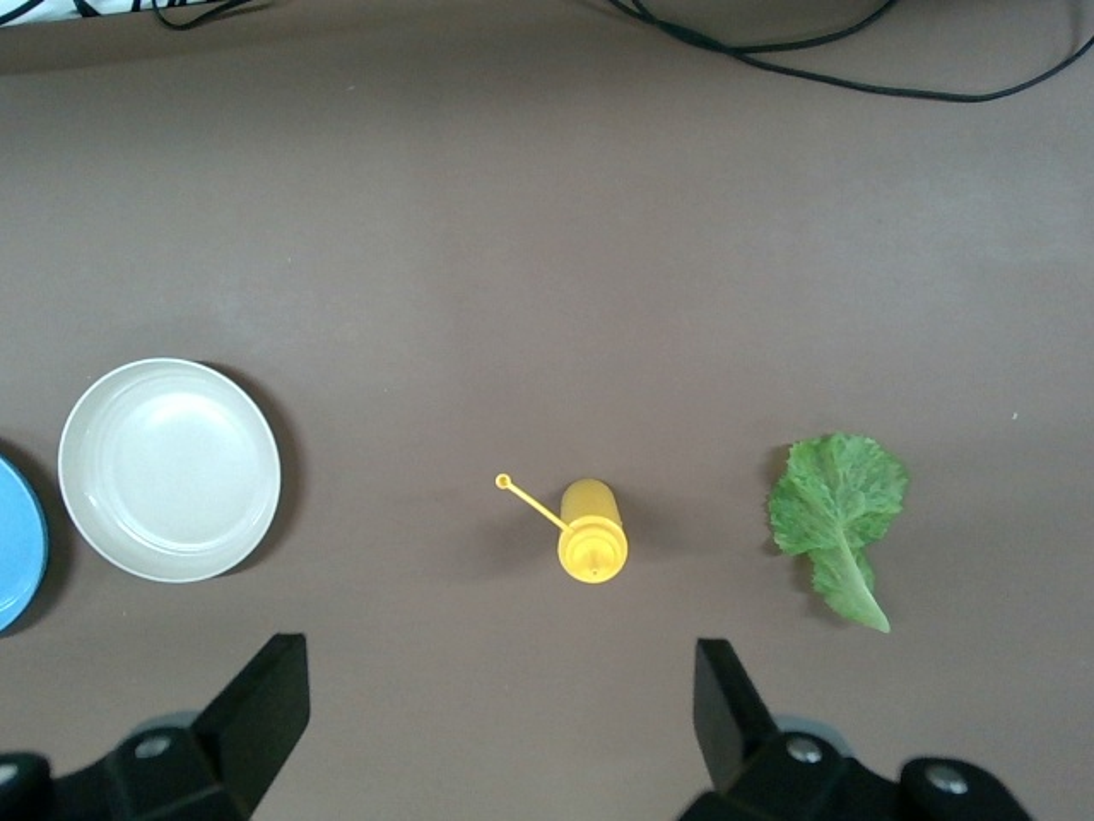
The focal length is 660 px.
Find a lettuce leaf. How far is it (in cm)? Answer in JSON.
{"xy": [838, 496], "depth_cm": 56.1}
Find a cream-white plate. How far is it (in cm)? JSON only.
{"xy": [168, 466], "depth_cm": 59.1}
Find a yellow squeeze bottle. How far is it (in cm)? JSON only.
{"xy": [594, 539], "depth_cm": 44.3}
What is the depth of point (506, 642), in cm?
60.3
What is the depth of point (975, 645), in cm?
59.1
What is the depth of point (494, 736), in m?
0.611
